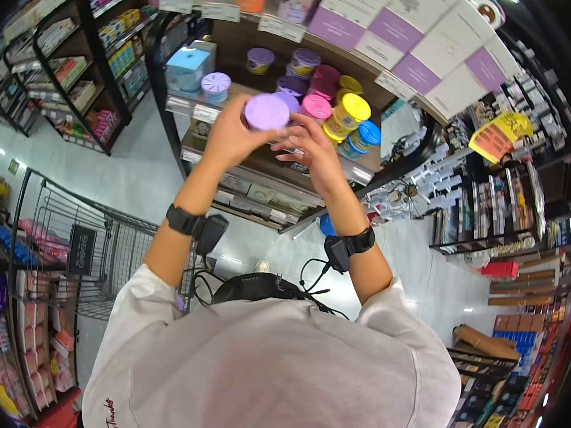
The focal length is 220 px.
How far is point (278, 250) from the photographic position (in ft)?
5.013

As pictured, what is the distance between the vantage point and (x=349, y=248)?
37.3cm

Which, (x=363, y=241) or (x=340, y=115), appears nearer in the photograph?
(x=363, y=241)

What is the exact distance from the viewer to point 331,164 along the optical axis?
12.95 inches

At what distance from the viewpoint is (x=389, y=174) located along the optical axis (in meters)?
0.544

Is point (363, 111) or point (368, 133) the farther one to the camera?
point (368, 133)

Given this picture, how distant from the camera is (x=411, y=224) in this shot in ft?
6.237

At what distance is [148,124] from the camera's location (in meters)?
1.445

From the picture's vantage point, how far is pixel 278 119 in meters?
0.346

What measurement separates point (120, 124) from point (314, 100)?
67.50 inches

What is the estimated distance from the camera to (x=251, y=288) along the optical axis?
43.8 centimetres

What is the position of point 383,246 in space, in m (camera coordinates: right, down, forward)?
(0.897, 0.295, 1.852)

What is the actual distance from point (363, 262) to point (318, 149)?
21.7 centimetres

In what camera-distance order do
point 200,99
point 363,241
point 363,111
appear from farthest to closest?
point 200,99 > point 363,111 > point 363,241

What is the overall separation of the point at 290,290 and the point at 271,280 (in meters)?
0.050

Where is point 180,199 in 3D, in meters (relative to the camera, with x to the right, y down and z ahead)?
(-0.161, -0.023, 0.309)

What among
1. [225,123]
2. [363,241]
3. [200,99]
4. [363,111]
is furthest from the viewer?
[200,99]

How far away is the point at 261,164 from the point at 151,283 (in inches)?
24.81

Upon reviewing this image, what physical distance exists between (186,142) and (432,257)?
2.442m

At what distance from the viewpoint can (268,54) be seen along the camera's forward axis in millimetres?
492

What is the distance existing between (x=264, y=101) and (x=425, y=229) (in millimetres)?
2225

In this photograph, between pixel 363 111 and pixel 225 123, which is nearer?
pixel 225 123

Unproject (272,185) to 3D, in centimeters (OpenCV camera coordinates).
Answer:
(-5.4, -11.5, 88.4)
